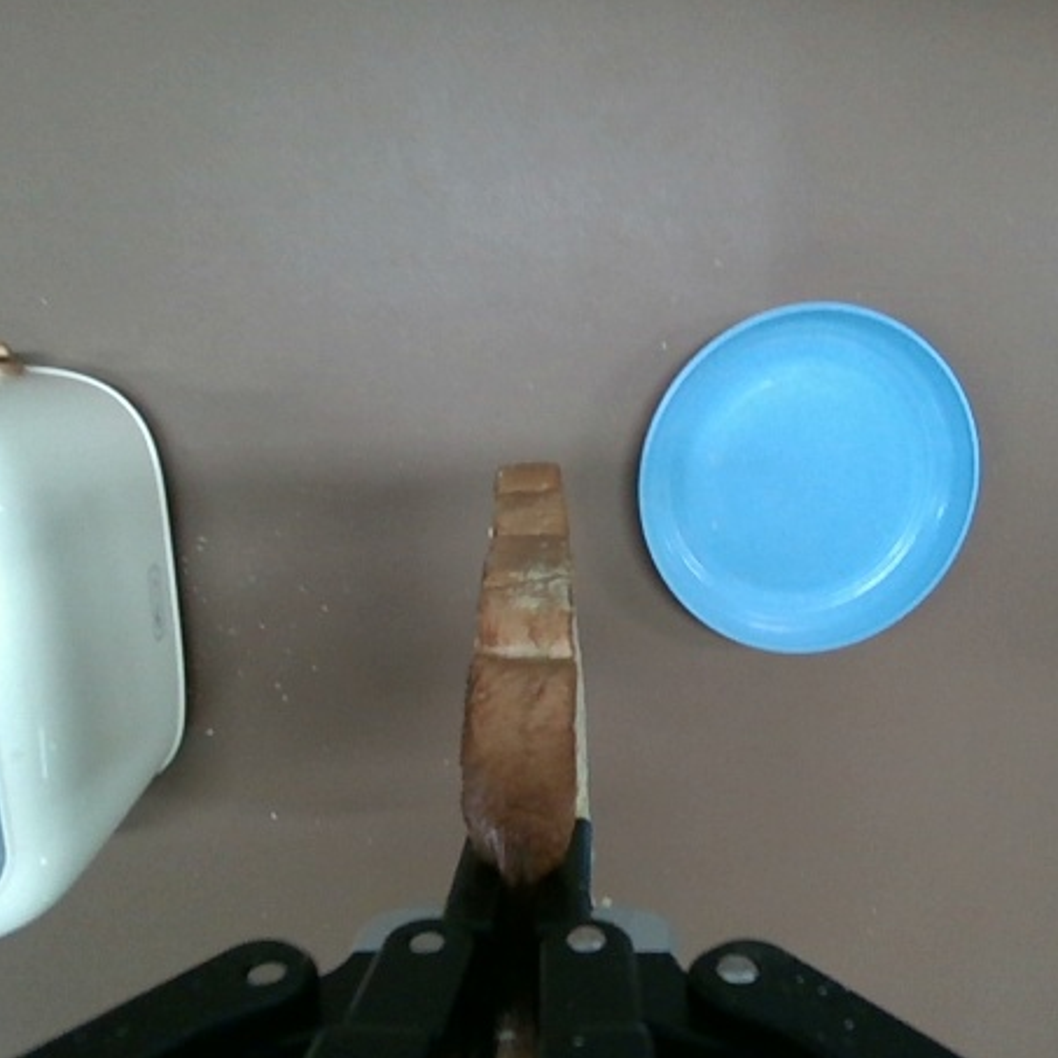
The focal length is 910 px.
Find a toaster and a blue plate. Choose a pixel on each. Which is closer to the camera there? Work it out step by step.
Toaster: at (3, 580), depth ≈ 33.4 cm
Blue plate: at (806, 468), depth ≈ 52.3 cm
Compare the depths: 33.4 < 52.3
Closer: toaster
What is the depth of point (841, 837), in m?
0.59
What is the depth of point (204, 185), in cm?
45.7
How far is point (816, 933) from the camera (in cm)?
60.1
